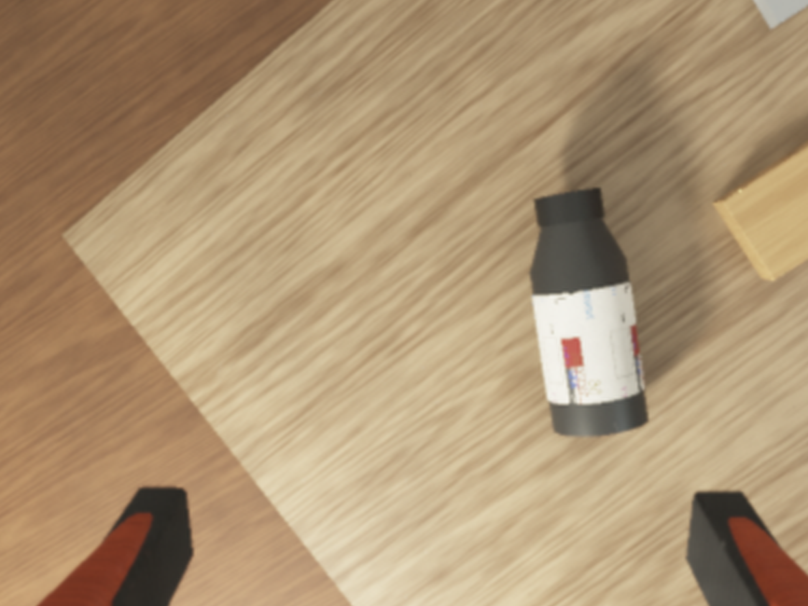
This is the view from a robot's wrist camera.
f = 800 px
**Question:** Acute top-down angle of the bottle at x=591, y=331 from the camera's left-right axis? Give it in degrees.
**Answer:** 81 deg

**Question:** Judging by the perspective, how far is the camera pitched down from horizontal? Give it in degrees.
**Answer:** 81 deg

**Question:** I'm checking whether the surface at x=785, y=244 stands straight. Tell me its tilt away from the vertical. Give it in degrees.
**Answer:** 90 deg

